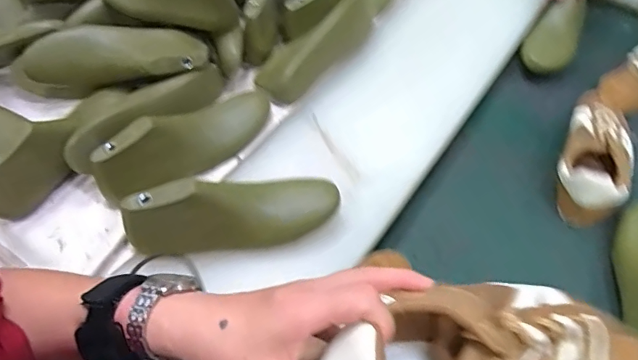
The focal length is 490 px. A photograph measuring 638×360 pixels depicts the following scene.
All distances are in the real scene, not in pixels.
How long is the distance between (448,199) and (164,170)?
413mm

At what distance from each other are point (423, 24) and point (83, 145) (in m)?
0.639

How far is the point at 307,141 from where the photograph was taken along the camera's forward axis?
0.752 m

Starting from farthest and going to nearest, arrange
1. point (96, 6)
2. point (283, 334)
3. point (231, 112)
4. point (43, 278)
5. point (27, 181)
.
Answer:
point (96, 6)
point (231, 112)
point (27, 181)
point (43, 278)
point (283, 334)

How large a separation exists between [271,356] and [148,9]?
0.741 meters

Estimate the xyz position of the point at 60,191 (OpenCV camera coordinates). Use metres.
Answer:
(-0.366, 0.016, 0.688)

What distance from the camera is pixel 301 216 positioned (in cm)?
63.0

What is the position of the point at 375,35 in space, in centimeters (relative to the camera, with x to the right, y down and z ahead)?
(9.9, -25.5, 86.0)

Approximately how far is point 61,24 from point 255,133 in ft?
1.140

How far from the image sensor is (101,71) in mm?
761

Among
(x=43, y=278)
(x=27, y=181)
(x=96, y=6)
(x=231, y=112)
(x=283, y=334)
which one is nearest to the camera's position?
(x=283, y=334)

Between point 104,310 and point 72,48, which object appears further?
point 72,48

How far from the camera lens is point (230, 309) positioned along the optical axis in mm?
280

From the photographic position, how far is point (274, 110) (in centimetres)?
76.4

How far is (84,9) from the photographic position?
81.1 centimetres

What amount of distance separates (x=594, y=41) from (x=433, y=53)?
30.4 centimetres

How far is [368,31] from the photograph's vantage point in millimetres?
857

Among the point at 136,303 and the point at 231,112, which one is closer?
the point at 136,303

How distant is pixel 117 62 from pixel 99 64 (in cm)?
2.8

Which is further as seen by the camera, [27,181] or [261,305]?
[27,181]

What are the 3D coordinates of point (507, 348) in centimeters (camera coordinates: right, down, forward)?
(11.0, 9.8, 28.4)

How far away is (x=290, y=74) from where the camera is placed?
76.0 centimetres

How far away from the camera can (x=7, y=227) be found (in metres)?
0.655
